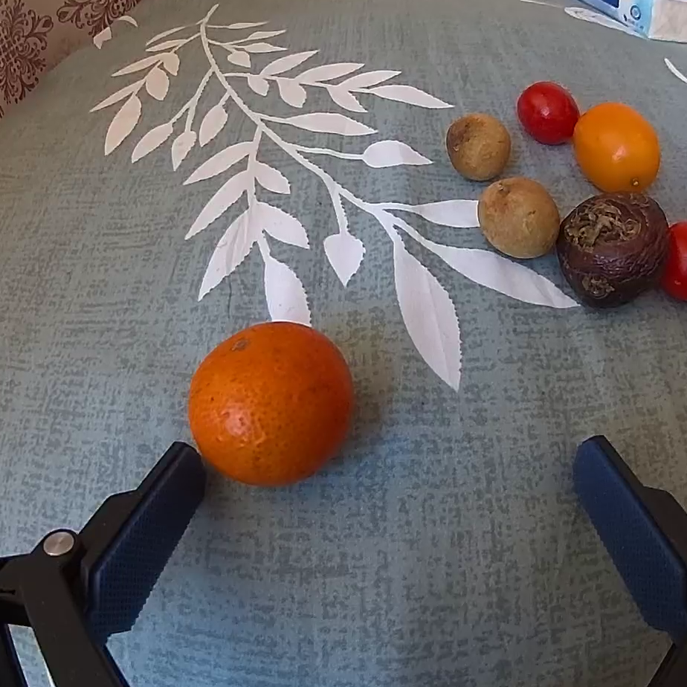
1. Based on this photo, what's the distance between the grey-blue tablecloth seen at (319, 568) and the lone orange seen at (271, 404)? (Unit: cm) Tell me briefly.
Roughly 4.3 centimeters in a straight line.
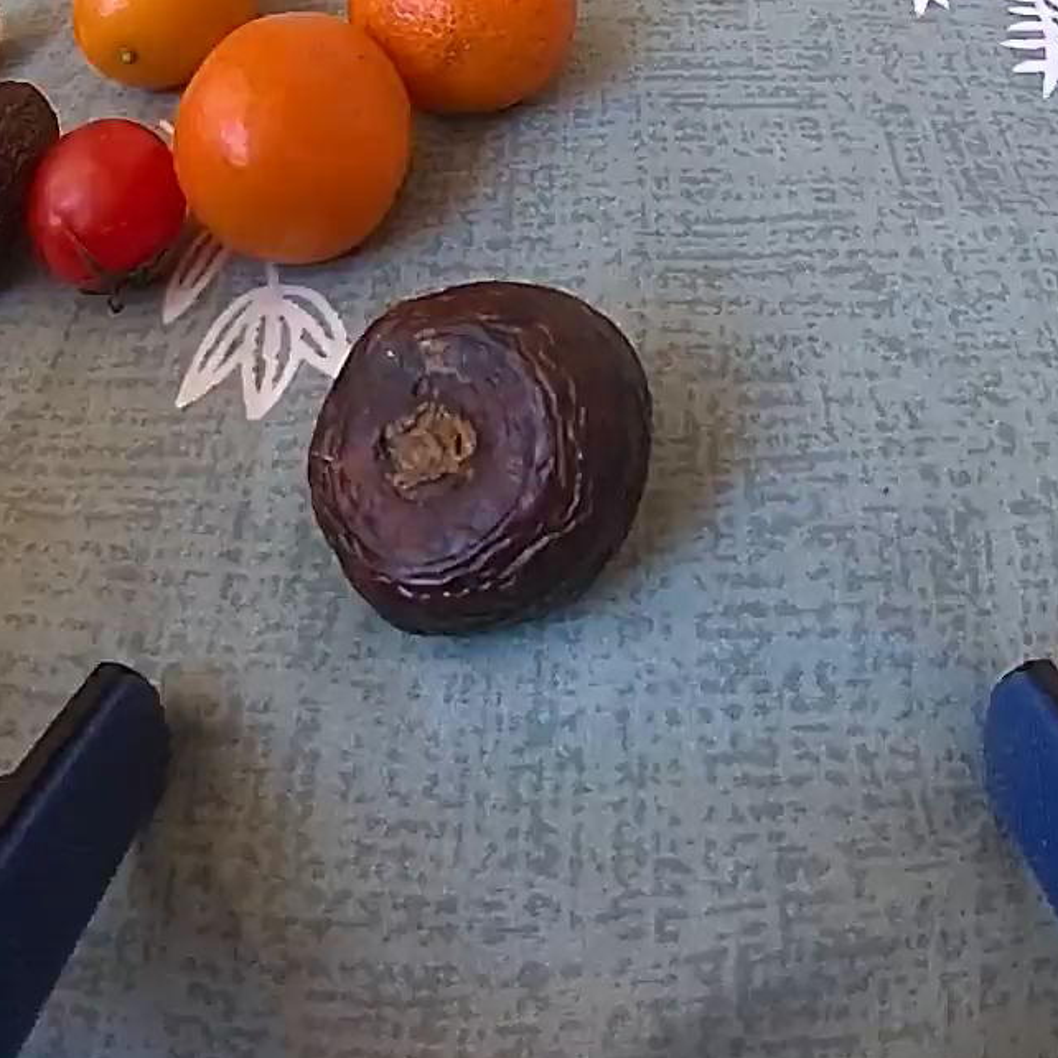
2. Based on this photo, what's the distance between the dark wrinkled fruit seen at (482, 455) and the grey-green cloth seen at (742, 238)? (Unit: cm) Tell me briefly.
Roughly 6.5 centimeters in a straight line.
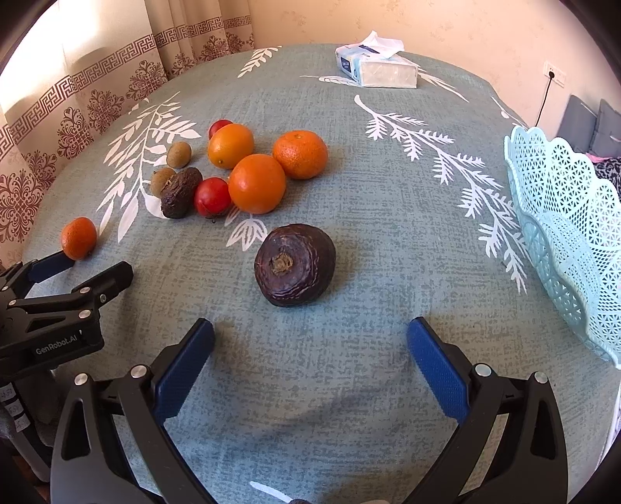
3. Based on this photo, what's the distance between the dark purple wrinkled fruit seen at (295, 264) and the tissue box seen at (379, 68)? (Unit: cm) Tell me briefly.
Roughly 30.6 centimeters in a straight line.
